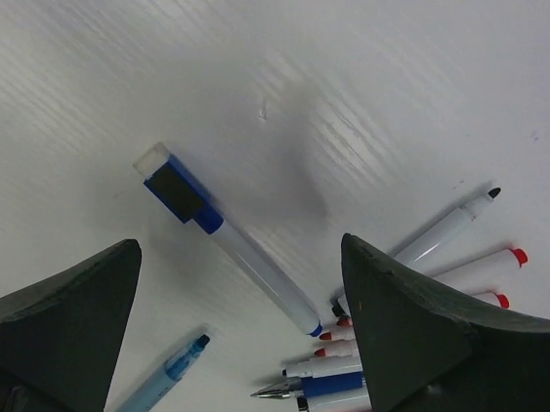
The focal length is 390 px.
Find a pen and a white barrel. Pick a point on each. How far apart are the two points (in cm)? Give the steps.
Pen: at (171, 183), depth ≈ 14.4 cm
White barrel: at (473, 277), depth ≈ 17.4 cm
Offset across the image ≈ 13.7 cm
Depth offset = 17.4 − 14.4 = 3.0 cm
Distance = √(offset across the image² + depth offset²) = √(13.7² + 3.0²) = 14.0 cm
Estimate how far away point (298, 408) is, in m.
0.194
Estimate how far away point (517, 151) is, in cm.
15.7
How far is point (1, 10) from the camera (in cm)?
13.1
